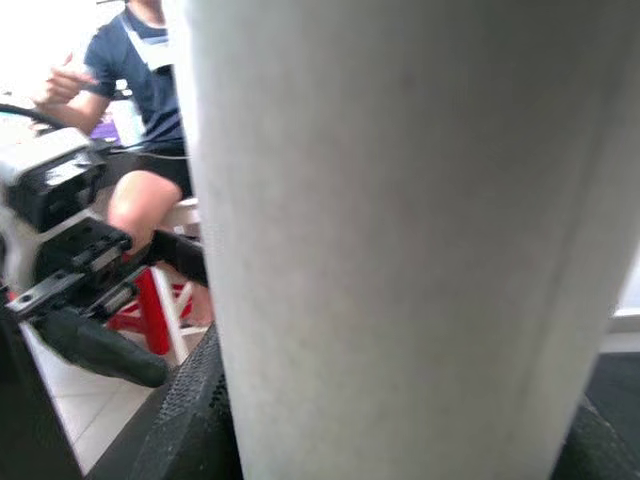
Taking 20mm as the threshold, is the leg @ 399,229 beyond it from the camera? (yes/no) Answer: Yes
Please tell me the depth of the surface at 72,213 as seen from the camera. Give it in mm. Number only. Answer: 229
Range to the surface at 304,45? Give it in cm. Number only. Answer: 4.1
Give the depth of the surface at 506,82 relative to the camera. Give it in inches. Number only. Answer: 1.6
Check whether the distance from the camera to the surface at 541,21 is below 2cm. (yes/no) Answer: No
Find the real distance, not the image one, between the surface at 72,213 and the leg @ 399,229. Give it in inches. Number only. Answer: 9.4
